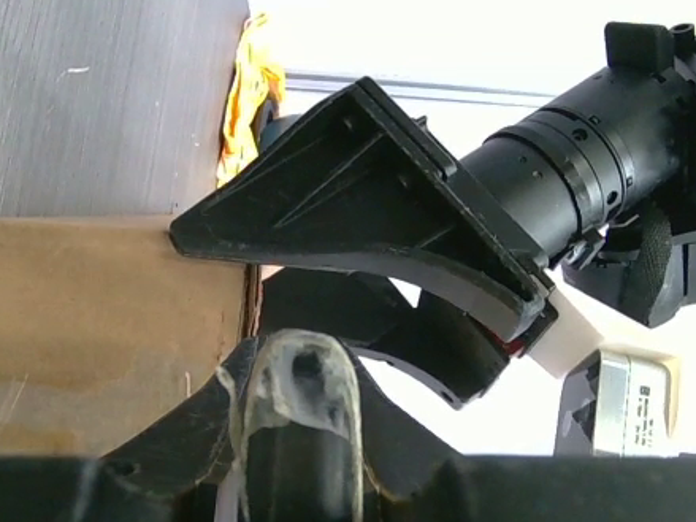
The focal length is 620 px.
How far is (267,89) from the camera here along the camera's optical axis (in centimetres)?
74.5

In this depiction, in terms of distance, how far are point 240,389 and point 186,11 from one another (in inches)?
17.53

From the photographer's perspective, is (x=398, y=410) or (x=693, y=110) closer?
(x=398, y=410)

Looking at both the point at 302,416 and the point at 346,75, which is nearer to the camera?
the point at 302,416

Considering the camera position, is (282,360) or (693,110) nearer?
(282,360)

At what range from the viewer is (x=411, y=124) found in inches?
8.18

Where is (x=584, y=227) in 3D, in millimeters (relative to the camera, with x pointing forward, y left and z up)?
(251, -93, 13)

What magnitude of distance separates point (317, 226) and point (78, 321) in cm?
9.4

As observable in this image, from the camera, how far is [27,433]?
0.722 ft

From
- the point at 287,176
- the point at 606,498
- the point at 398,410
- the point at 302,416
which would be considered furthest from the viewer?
the point at 287,176

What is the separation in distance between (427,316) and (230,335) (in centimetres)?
10.2

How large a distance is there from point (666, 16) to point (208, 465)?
93.0 centimetres

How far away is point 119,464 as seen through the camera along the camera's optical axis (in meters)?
0.073

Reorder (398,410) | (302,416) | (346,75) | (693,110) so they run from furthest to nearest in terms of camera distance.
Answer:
(346,75)
(693,110)
(398,410)
(302,416)

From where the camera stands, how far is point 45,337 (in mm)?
218

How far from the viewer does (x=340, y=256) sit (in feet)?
0.655

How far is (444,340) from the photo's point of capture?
0.283 meters

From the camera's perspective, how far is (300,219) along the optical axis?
0.674 feet

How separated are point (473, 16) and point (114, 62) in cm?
61.6

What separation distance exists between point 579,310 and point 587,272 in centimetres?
7.3

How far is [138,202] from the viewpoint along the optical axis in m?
0.400

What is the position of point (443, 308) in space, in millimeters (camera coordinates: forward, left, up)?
(274, -41, -21)

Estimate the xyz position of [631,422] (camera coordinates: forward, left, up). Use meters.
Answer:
(0.207, -0.093, -0.053)
